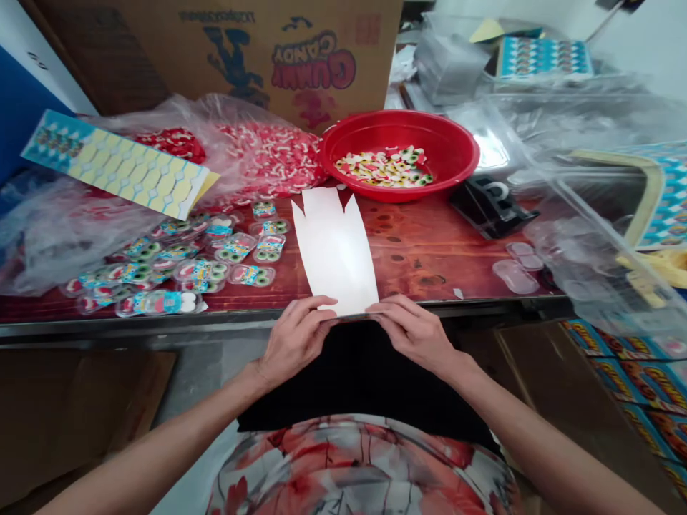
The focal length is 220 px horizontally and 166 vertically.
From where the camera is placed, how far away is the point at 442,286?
1.287 feet

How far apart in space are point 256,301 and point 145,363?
0.878 meters

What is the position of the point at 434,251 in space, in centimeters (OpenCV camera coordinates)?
(17.1, -1.3, 42.9)

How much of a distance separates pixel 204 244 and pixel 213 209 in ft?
0.324

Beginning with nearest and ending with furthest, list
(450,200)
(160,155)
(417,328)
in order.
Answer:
(417,328), (160,155), (450,200)

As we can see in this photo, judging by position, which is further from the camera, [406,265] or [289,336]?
[406,265]

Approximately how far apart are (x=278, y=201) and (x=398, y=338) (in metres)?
0.419

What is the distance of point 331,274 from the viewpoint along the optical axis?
385 mm

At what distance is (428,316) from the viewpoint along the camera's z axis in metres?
0.262

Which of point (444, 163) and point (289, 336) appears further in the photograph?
point (444, 163)

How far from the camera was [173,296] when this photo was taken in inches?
13.35

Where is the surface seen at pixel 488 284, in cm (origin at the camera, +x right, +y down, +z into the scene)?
(25.7, 6.5, 40.2)

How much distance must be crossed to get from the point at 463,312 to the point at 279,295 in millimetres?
597

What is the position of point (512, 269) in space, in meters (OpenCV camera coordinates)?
(0.304, 0.030, 0.410)

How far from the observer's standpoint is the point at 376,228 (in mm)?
456

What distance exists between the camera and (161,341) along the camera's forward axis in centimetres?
86.0

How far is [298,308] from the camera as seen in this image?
0.890ft

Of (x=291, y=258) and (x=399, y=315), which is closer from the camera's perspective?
(x=399, y=315)

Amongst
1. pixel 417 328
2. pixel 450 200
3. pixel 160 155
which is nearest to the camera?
pixel 417 328

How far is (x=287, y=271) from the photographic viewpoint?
0.394 m

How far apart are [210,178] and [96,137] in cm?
20.0

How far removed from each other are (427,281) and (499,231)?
7.27 inches

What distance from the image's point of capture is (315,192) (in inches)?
19.53
